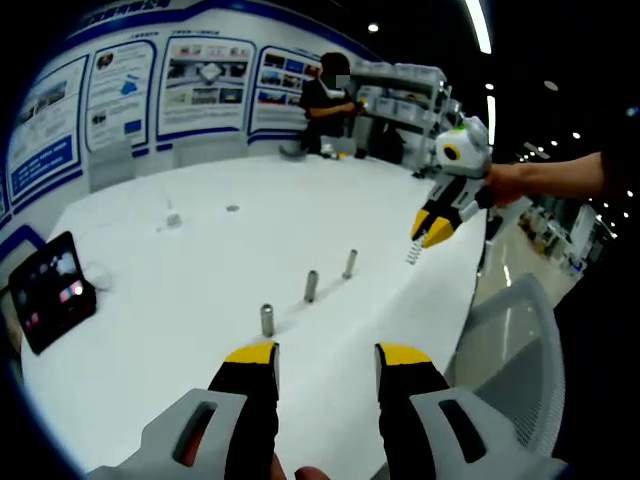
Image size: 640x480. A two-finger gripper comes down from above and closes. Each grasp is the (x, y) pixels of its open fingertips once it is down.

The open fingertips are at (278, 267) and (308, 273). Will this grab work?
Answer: No

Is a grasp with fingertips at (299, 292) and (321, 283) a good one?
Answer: Yes

